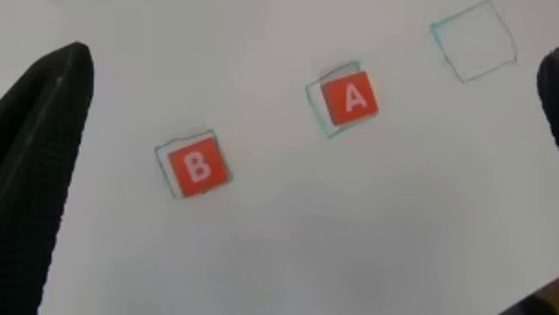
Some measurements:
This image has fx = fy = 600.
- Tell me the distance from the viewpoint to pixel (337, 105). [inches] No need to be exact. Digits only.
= 16
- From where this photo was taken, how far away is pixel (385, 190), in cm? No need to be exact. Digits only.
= 42
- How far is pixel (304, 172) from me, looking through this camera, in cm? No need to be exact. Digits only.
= 41
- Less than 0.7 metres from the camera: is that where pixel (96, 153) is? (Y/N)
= Y
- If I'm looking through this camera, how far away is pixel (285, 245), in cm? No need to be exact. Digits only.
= 40
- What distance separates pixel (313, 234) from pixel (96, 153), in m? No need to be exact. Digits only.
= 0.15
